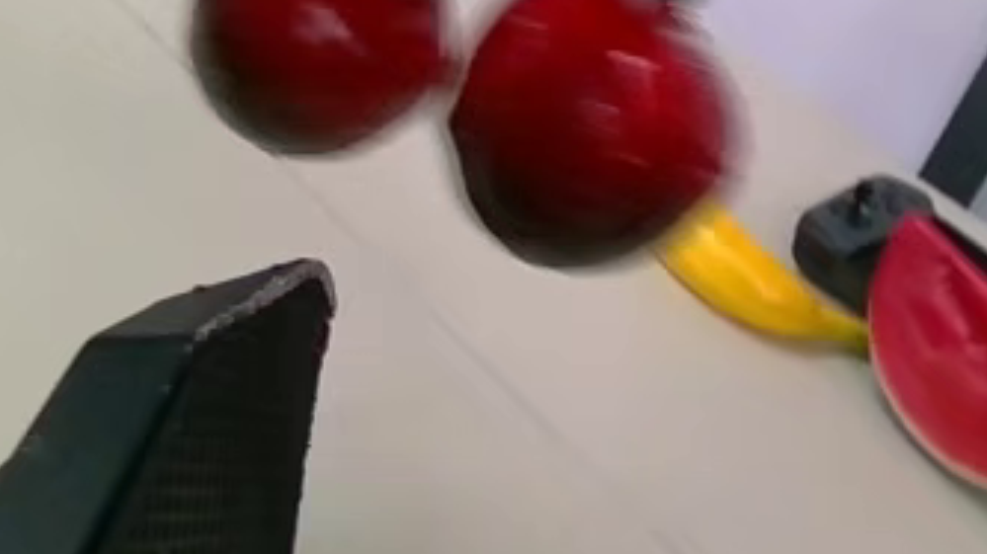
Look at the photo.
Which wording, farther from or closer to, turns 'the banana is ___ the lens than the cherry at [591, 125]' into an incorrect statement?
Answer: closer to
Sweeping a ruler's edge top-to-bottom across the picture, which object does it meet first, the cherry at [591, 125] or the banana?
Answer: the cherry
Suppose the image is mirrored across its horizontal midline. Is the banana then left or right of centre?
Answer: right
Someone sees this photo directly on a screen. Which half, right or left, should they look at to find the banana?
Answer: right
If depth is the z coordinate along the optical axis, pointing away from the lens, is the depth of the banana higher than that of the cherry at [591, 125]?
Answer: yes
